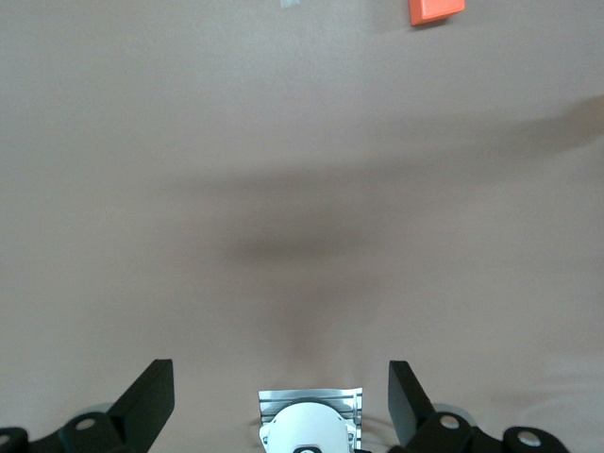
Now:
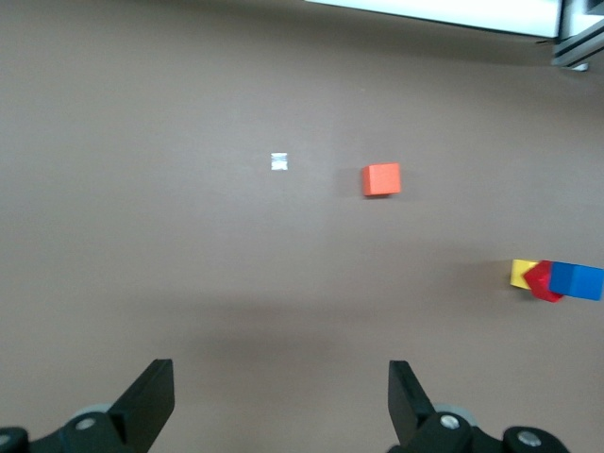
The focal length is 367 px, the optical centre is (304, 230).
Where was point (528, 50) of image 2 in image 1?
out of view
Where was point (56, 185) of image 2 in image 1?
[17, 74]
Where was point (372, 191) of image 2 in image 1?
[423, 14]
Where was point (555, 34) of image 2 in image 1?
out of view
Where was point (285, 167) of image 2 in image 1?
[299, 1]
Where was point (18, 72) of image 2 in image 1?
out of view
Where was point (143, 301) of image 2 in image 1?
[160, 201]
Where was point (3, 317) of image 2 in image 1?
[24, 235]
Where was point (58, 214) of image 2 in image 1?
[35, 112]
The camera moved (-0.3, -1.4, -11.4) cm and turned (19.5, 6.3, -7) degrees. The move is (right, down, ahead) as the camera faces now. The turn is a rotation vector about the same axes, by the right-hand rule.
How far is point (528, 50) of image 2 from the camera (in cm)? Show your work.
In image 1: out of view, so can't triangulate
Depth ≈ 66.9 cm
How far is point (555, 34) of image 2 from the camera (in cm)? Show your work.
In image 1: out of view, so can't triangulate
Depth ≈ 66.3 cm
